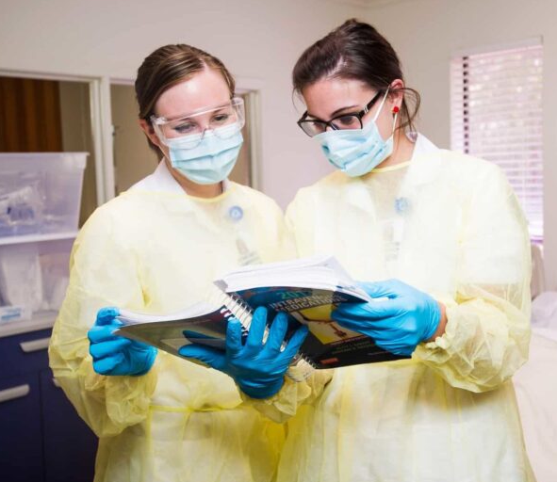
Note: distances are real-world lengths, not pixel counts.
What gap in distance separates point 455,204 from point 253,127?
2709mm

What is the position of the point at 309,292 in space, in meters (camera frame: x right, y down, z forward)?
(0.04, 0.07, 0.89)

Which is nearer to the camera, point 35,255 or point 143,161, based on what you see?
point 35,255

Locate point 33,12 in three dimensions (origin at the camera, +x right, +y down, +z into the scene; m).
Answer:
(-1.05, -0.98, 2.75)

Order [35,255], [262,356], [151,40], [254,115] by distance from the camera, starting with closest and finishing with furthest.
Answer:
[262,356] < [35,255] < [151,40] < [254,115]

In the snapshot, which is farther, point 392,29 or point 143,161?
point 392,29

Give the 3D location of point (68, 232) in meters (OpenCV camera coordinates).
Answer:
(-0.88, -0.04, 2.70)

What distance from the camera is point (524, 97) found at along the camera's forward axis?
12.7ft

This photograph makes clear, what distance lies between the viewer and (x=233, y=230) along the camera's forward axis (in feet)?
4.46

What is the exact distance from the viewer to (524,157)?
154 inches

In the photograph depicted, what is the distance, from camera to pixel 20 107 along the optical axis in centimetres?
328

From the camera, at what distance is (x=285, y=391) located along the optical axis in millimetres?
1216

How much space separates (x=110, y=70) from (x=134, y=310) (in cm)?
213

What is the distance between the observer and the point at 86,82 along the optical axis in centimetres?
306

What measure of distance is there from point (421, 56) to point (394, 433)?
349 centimetres

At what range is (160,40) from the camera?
10.7 ft

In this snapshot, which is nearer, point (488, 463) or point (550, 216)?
point (488, 463)

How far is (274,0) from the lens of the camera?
388 cm

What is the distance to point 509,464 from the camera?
119 centimetres

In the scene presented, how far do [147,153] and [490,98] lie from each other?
217 cm

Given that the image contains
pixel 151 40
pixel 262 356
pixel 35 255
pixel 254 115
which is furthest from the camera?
pixel 254 115

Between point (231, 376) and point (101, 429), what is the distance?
0.30 metres

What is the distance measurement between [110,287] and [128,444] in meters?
0.32
